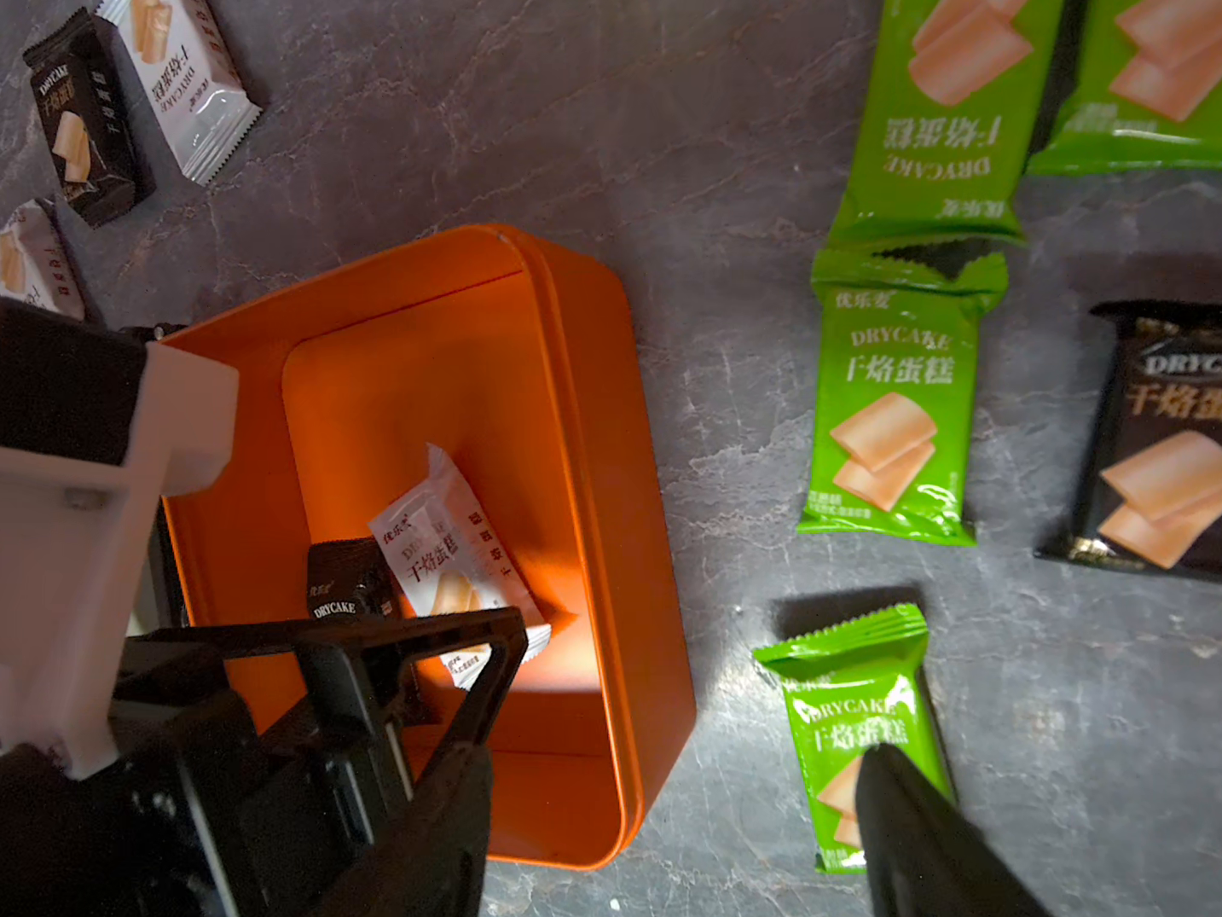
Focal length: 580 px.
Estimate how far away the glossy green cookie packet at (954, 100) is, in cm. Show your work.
Physical size ≈ 4.3 cm
Edges: (870, 85), (1035, 116)
Size in pixels = √((1035 - 870)² + (116 - 85)²) = 168 px
Depth = focal length · physical size / size in pixels = 580 · 4.3 / 168 = 14.8 cm
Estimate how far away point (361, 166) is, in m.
0.25
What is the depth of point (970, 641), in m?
0.18
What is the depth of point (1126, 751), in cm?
17.2
